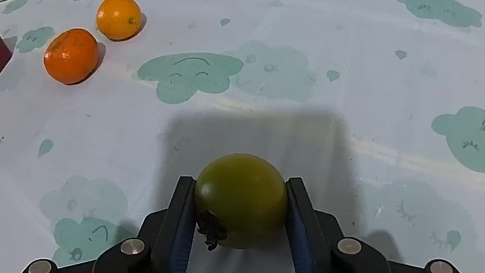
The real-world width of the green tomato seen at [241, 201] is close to 1.3 inches.
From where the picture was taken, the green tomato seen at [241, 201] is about 3.9 inches away.
